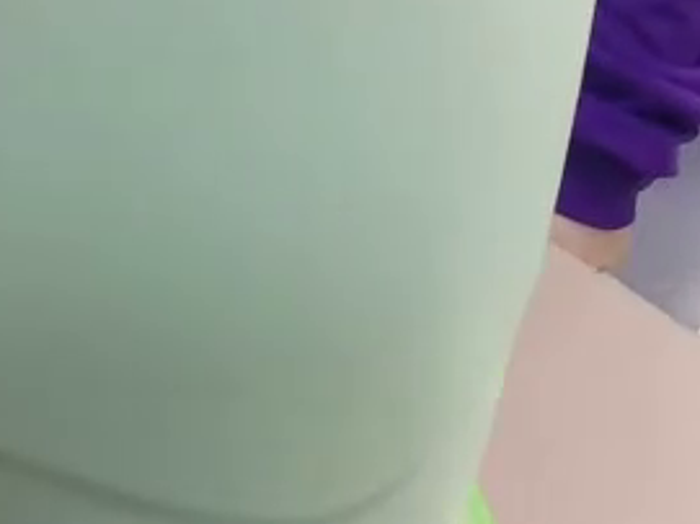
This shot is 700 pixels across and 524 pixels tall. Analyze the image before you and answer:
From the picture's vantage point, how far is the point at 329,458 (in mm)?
71

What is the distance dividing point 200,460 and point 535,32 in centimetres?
3.8

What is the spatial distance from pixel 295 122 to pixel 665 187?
220.3 centimetres

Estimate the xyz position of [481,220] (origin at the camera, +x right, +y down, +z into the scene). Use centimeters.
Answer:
(0.9, -0.3, 6.6)

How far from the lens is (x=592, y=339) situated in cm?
28.5

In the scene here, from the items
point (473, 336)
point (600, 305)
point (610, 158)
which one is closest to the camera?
point (473, 336)

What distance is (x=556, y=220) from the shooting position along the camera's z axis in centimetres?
59.9

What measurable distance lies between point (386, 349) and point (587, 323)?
235mm

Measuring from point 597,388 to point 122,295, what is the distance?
231mm

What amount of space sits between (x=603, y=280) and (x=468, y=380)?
0.243 meters

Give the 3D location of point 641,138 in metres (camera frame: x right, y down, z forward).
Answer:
(0.179, -0.073, 0.550)

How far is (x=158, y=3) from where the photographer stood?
46 millimetres

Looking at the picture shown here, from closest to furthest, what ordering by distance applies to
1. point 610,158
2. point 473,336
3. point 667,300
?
point 473,336 → point 610,158 → point 667,300

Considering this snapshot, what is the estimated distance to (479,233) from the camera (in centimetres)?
6.6

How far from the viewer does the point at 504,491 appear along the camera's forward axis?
0.237m

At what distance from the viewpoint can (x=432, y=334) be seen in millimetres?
69

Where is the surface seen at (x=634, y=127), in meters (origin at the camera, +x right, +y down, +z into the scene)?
(0.174, -0.079, 0.549)

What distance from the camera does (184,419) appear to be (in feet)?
0.210

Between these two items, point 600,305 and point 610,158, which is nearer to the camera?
point 600,305

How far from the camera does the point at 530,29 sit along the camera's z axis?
0.059m

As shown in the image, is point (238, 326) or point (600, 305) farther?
point (600, 305)

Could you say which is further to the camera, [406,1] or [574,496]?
[574,496]

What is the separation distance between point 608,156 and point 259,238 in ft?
1.762
